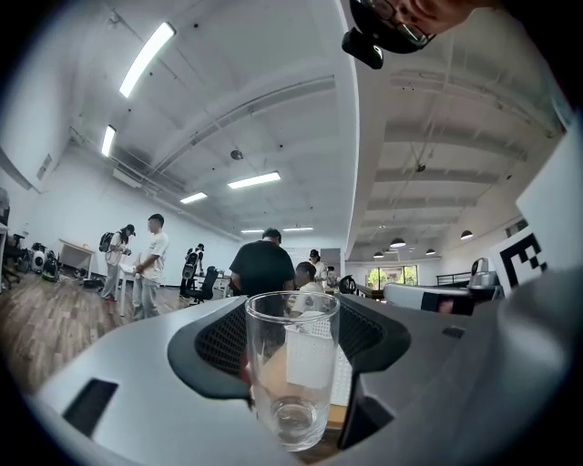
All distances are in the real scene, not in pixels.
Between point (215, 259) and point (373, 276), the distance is 25.2 feet.
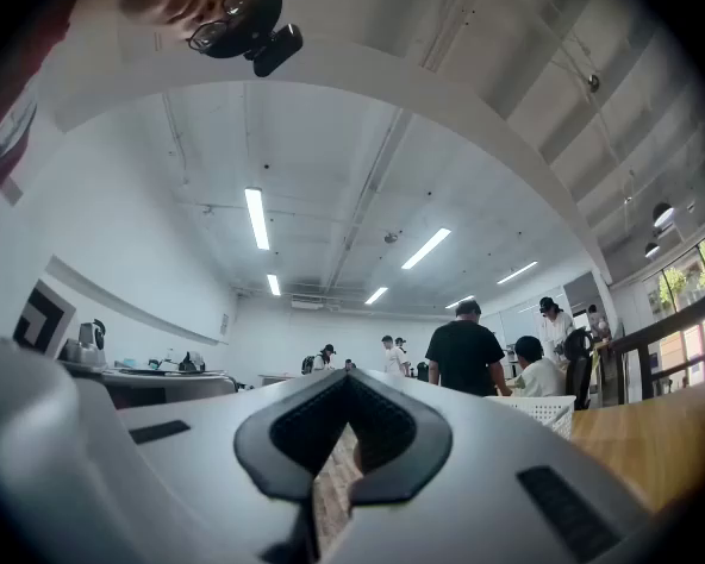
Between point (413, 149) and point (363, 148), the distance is 2.4 feet.
